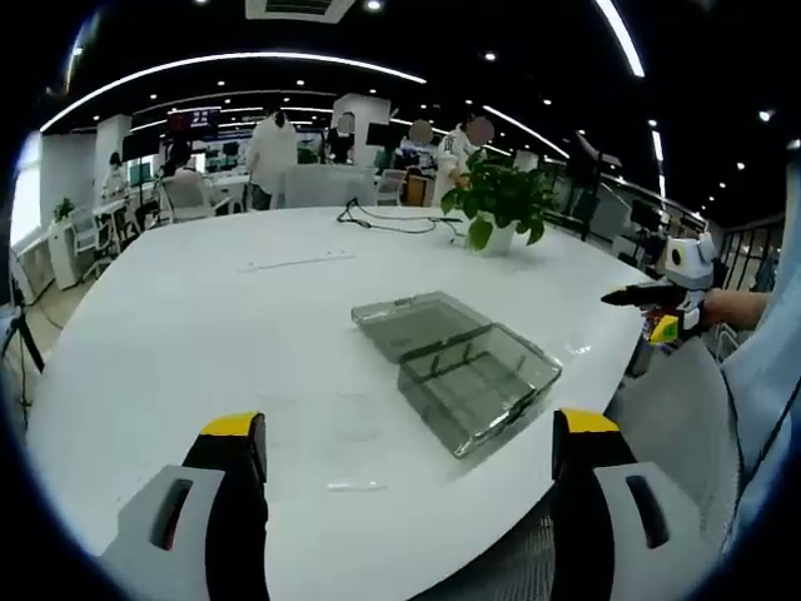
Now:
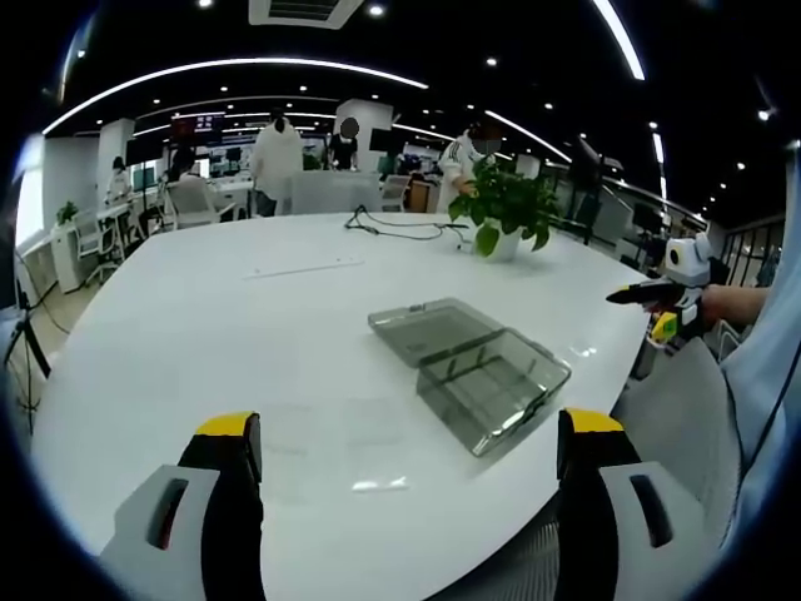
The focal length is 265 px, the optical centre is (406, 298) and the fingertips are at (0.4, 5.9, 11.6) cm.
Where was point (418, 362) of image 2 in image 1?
[399, 358]
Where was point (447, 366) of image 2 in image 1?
[430, 362]
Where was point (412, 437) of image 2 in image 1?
[392, 435]
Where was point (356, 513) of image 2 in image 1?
[338, 513]
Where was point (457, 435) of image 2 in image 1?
[437, 434]
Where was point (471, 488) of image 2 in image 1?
[452, 490]
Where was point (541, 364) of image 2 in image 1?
[530, 362]
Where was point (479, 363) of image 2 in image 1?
[466, 359]
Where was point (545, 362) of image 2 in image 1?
[534, 359]
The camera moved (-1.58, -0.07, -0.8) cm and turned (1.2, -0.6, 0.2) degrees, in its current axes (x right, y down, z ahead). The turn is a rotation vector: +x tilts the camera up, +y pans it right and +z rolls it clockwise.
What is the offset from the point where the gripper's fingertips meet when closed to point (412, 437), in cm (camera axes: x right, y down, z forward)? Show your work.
Match in image 1: (392, 435)
Lens distortion: too large to triangulate
Depth ~ 23.3 cm
Right of the camera ~ 0.5 cm
Down from the camera ~ 13.5 cm
Offset = (right, down, depth) - fingertips = (0.5, 13.5, 23.3) - (0.4, 5.9, 11.6) = (0.1, 7.6, 11.7) cm
Would closing now pinch that exact spot? no
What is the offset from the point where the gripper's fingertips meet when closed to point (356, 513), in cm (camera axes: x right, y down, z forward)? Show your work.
Match in image 1: (338, 513)
Lens distortion: too large to triangulate
Depth ~ 15.5 cm
Right of the camera ~ -4.0 cm
Down from the camera ~ 17.0 cm
Offset = (right, down, depth) - fingertips = (-4.0, 17.0, 15.5) - (0.4, 5.9, 11.6) = (-4.4, 11.1, 3.9) cm
Would closing now pinch that exact spot? no
